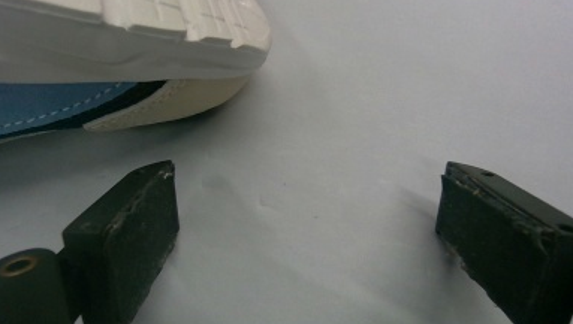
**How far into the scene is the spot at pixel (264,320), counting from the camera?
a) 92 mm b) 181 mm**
a

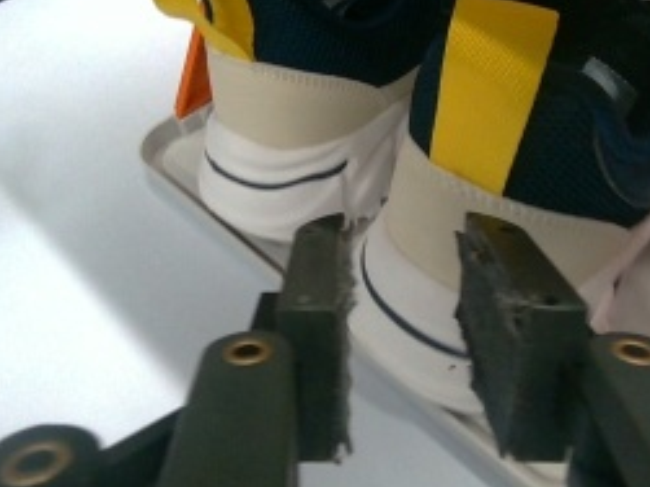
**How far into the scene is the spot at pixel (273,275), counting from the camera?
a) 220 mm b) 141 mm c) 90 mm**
a

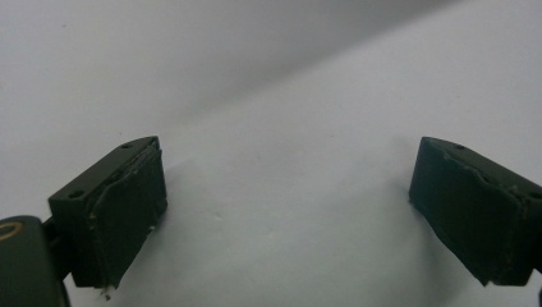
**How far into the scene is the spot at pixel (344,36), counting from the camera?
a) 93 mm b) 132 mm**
b

